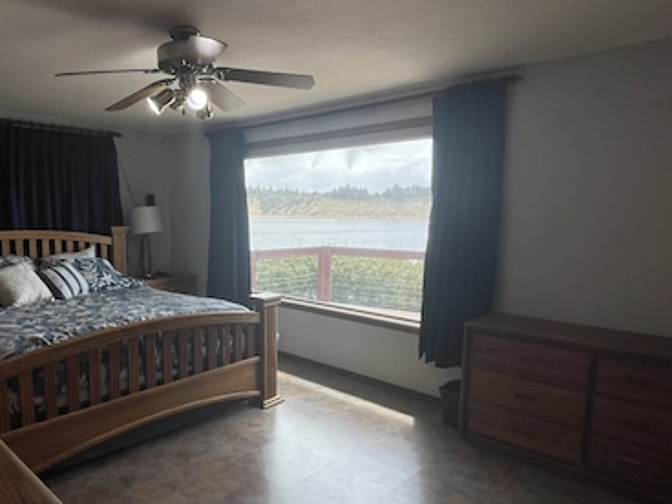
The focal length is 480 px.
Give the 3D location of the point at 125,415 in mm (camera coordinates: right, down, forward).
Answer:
(-1129, 871, 2384)

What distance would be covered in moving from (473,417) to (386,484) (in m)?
0.74

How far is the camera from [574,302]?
2.95 m

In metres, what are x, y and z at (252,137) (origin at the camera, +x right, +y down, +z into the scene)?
(-0.78, -1.02, 4.34)

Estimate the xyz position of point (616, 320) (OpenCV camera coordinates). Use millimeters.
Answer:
(1422, 370, 2835)

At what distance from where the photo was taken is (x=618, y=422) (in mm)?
2468

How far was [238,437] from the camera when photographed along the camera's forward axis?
274cm

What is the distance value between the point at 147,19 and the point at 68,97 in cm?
159

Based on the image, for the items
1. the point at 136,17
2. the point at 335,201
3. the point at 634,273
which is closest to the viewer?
the point at 136,17

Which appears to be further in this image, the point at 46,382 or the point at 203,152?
the point at 203,152

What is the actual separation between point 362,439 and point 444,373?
83 cm

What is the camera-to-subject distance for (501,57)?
9.32 feet

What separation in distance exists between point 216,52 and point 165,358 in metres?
1.61

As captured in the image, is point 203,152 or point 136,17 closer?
point 136,17

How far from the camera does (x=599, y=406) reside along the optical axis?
8.23ft

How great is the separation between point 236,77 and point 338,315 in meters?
2.22

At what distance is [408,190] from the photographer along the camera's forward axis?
143 inches

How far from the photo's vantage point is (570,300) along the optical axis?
2.96 meters

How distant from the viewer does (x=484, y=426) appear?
2.84 m

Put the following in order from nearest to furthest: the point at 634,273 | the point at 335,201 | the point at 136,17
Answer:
the point at 136,17 → the point at 634,273 → the point at 335,201

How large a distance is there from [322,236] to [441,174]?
4.36ft

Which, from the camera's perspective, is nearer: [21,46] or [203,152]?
[21,46]

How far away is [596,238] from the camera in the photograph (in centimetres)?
287
